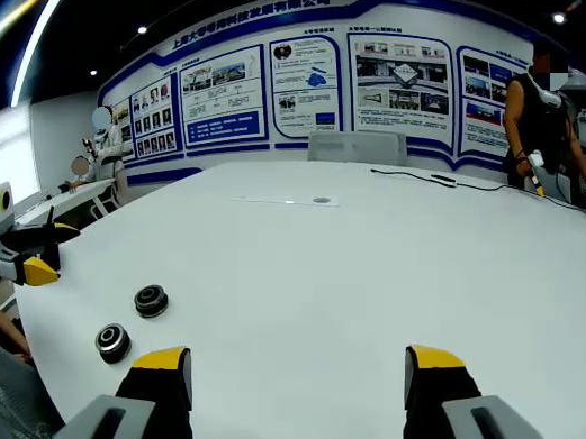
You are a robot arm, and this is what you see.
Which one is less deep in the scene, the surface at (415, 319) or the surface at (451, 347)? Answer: surface at (451, 347)
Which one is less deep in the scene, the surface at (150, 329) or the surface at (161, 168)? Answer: surface at (150, 329)
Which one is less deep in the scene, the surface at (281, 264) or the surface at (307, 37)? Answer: surface at (281, 264)
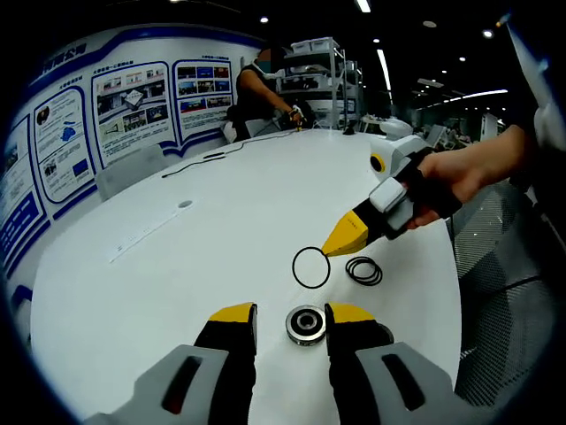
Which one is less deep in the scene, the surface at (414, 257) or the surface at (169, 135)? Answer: surface at (414, 257)
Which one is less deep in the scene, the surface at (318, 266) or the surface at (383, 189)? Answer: surface at (383, 189)
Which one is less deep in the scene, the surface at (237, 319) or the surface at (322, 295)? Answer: surface at (237, 319)
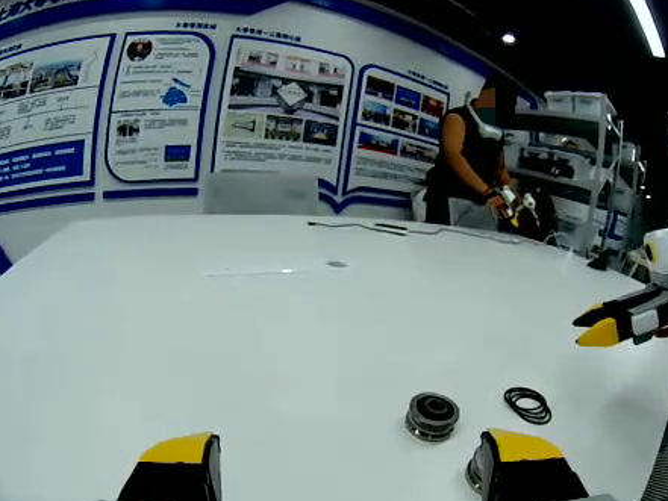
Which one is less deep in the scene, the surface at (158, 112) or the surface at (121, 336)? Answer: surface at (121, 336)
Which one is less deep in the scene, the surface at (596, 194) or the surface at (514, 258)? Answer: surface at (514, 258)
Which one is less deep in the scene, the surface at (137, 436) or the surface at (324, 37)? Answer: surface at (137, 436)
